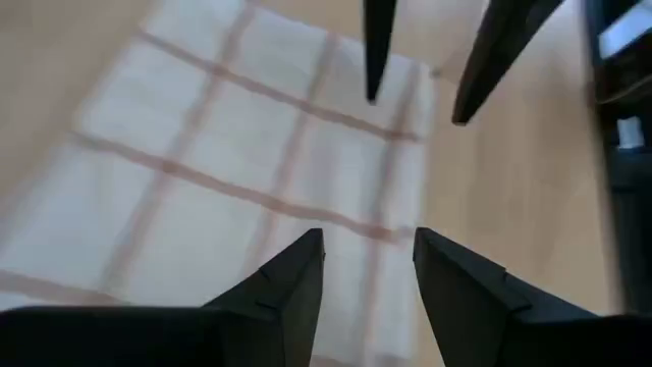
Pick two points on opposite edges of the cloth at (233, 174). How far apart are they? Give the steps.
Physical size: about 20.2 cm
Edges: (63, 143), (419, 209)
Apparent size = sqrt((419 - 63)^2 + (209 - 143)^2) = 362 px
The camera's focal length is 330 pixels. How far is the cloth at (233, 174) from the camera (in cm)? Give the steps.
Depth = focal length * physical size / apparent size = 330 * 20.2 / 362 = 18.4 cm
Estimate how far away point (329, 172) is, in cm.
19.8
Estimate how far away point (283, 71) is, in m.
0.22
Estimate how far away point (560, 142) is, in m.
0.24
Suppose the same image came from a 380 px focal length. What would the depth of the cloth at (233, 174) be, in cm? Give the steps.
Depth = focal length * physical size / apparent size = 380 * 20.2 / 362 = 21.2 cm
